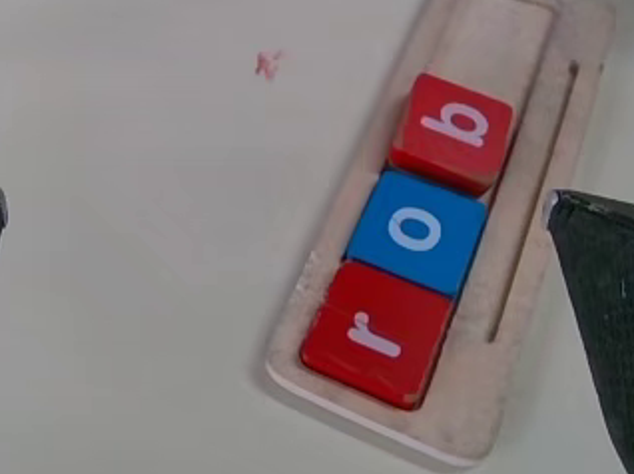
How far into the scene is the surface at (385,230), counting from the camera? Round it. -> Approx. 0.22m.
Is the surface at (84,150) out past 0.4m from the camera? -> No.
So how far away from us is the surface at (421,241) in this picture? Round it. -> Approx. 0.22m.
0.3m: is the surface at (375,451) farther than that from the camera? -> No.
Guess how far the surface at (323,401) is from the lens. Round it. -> Approx. 0.20m.
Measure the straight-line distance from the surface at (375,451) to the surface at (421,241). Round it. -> Approx. 0.06m.
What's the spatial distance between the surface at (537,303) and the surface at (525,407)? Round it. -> Approx. 0.03m.
